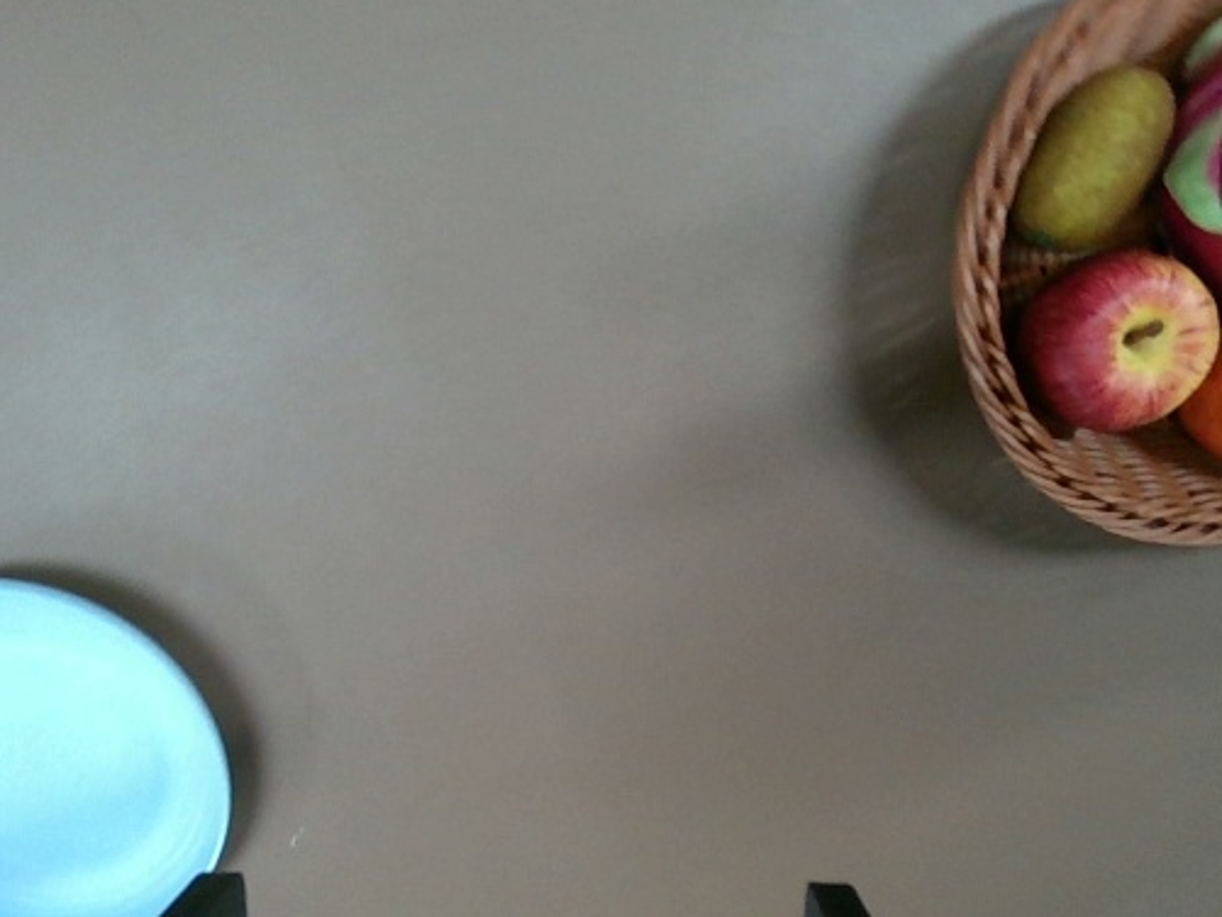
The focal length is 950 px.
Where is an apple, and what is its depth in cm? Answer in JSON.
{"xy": [1118, 337], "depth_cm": 36.7}
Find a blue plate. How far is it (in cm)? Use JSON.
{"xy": [18, 776], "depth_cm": 45.8}
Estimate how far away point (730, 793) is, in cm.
49.3
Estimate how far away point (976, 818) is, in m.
0.507
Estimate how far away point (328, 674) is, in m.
0.460
